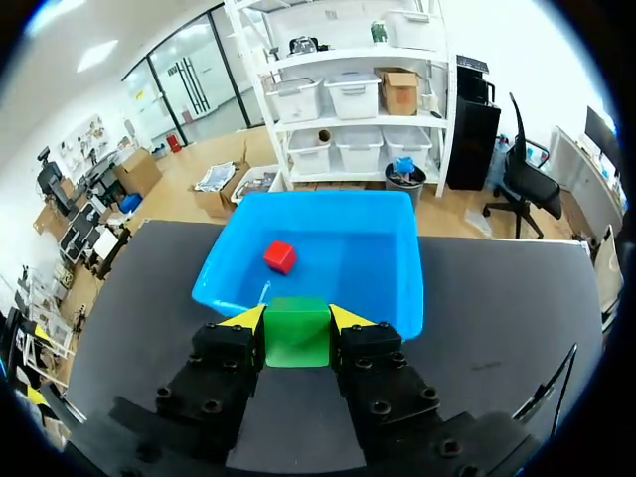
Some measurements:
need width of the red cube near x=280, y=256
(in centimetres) 3.8 centimetres
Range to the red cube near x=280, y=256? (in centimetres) 25.6 centimetres
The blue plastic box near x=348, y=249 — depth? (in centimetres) 27.4 centimetres
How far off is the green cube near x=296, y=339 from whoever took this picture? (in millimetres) 96 millimetres
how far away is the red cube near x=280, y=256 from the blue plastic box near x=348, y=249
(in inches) 3.5 inches
